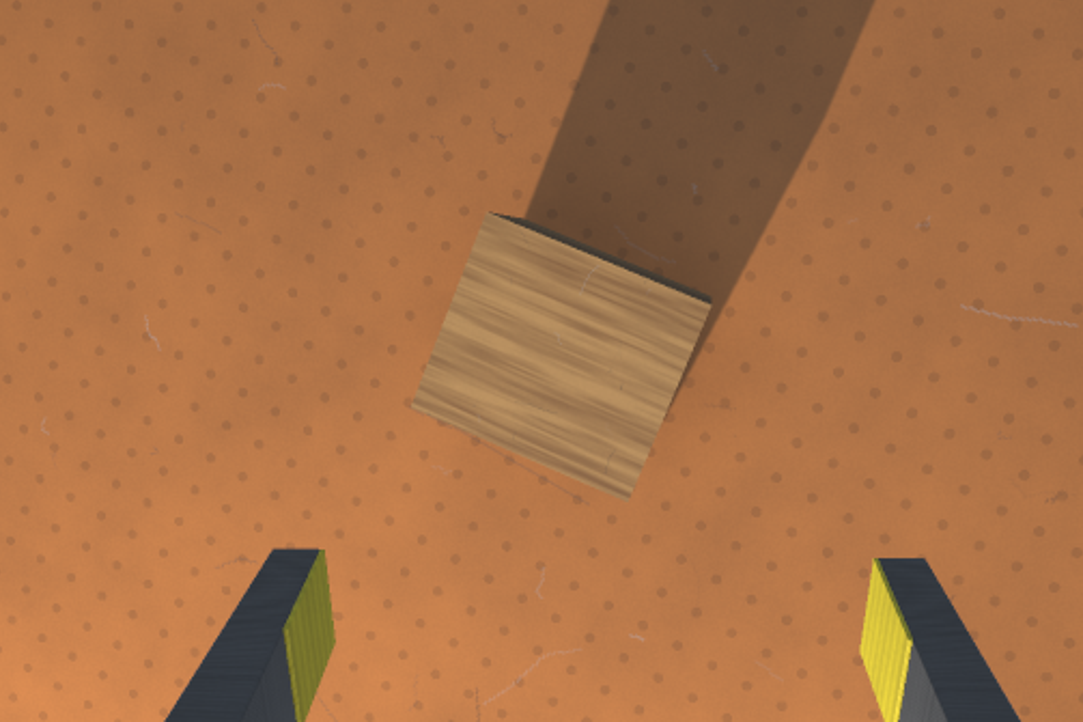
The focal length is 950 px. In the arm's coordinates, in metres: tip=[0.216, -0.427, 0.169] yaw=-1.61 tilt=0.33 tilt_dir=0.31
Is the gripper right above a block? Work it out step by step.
Block: at (560, 352)
Going straight down, the gripper lands at: (640, 472)
Error right in the picture ≈ -0.017 m
Error up in the picture ≈ 0.038 m
Picture right, in the arm's axes = (cos(yaw), sin(yaw)) = (cos(-1.61), sin(-1.61)) = (-0.039, -0.999)
Picture up, in the arm's axes = (-sin(yaw), cos(yaw)) = (0.999, -0.039)
Move = error right * picture right + error up * picture up = -0.017 * (-0.039, -0.999) + 0.038 * (0.999, -0.039) = (0.039, 0.016) m
Goal = tip + move = (0.216, -0.427) + (0.039, 0.016) = (0.255, -0.411) m
Length of the move = sqrt(0.039^2 + 0.016^2) = 0.042 m
Lined up (within 0.02 m)? 0.042 >= 0.02, so no
